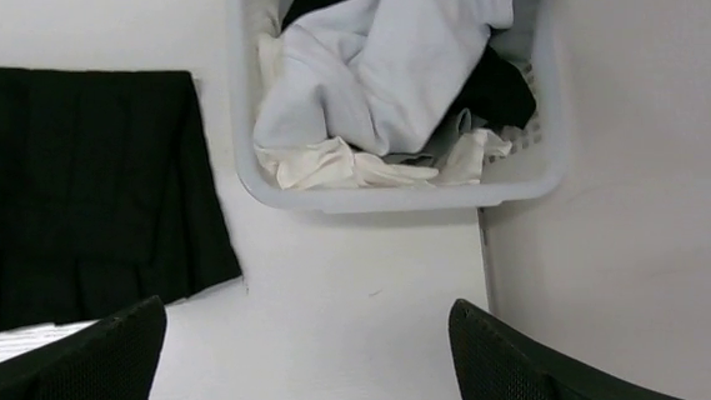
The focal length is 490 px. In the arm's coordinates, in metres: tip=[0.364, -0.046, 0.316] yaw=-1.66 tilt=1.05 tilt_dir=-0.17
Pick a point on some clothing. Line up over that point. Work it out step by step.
Clothing: at (351, 91)
Going straight down, the gripper lands at: (276, 323)
Gap right in the image ≈ 0.047 m
Gap up in the image ≈ 0.159 m
Image right, in the arm's axes = (cos(yaw), sin(yaw)) = (cos(-1.66), sin(-1.66)) = (-0.089, -0.996)
Image up, in the arm's axes = (-sin(yaw), cos(yaw)) = (0.996, -0.089)
Move = gap right × image right + gap up × image up = 0.047 × (-0.089, -0.996) + 0.159 × (0.996, -0.089) = (0.154, -0.061) m
New position = tip + move = (0.364, -0.046) + (0.154, -0.061) = (0.518, -0.107) m
Distance to move = √(0.154² + (-0.061)²) = 0.166 m
Lined up before the move (within 0.02 m)? 0.166 ≥ 0.02, so no
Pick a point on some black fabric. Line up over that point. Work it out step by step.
Black fabric: at (68, 204)
Going straight down, the gripper lands at: (276, 323)
Gap right in the image ≈ -0.182 m
Gap up in the image ≈ 0.100 m
Image right, in the arm's axes = (cos(yaw), sin(yaw)) = (cos(-1.66), sin(-1.66)) = (-0.089, -0.996)
Image up, in the arm's axes = (-sin(yaw), cos(yaw)) = (0.996, -0.089)
Move = gap right × image right + gap up × image up = -0.182 × (-0.089, -0.996) + 0.100 × (0.996, -0.089) = (0.116, 0.172) m
New position = tip + move = (0.364, -0.046) + (0.116, 0.172) = (0.480, 0.126) m
Distance to move = √(0.116² + 0.172²) = 0.207 m
Lined up before the move (within 0.02 m)? 0.207 ≥ 0.02, so no
